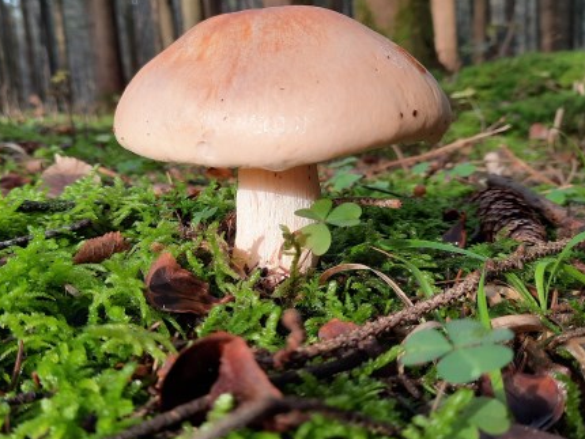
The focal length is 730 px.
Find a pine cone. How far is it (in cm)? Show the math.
Pixel: (508, 216)
Edges: (472, 197), (546, 238)
Apparent size = √((546 - 472)² + (238 - 197)²) = 85 px
Actual size ≈ 3.3 cm
Distance = focal length × actual size / apparent size = 730 × 3.3 / 85 = 28.3 cm
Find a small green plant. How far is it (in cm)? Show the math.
Pixel: (459, 349)
Edges: (404, 349), (510, 349)
Apparent size = 510 - 404 = 106 px
Actual size ≈ 2.4 cm
Distance = focal length × actual size / apparent size = 730 × 2.4 / 106 = 16.5 cm
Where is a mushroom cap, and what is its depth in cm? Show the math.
Pixel: (278, 93)
Edges: (117, 103), (436, 84)
Apparent size = √((436 - 117)² + (103 - 84)²) = 320 px
Actual size ≈ 9.0 cm
Distance = focal length × actual size / apparent size = 730 × 9.0 / 320 = 20.5 cm
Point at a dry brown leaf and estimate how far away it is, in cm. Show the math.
Pixel: (215, 373)
Edges: (162, 377), (260, 369)
Apparent size = √((260 - 162)² + (377 - 369)²) = 98 px
Actual size ≈ 2.2 cm
Distance = focal length × actual size / apparent size = 730 × 2.2 / 98 = 16.4 cm
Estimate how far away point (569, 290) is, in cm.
23.1
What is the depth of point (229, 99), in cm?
20.1
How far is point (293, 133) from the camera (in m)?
0.195
